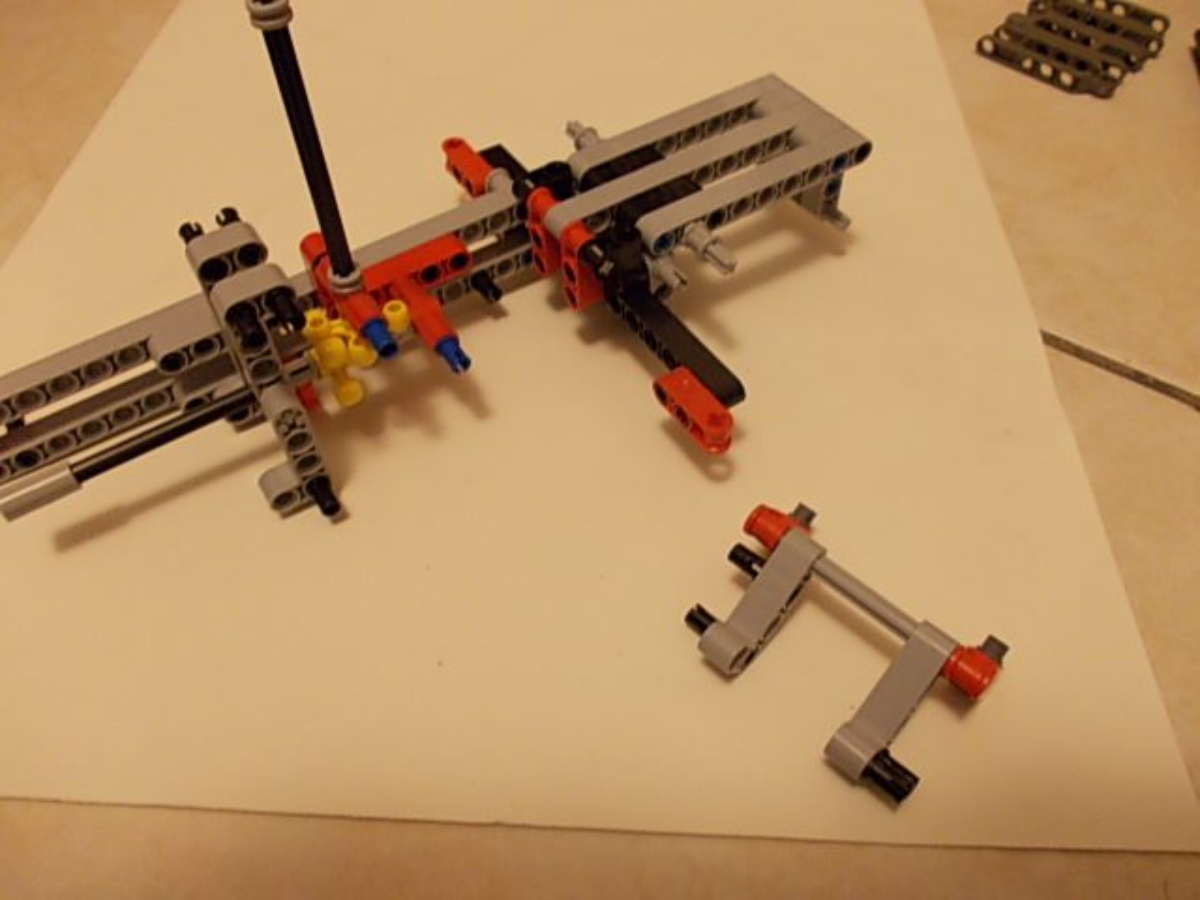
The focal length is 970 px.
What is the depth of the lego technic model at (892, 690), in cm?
20.2
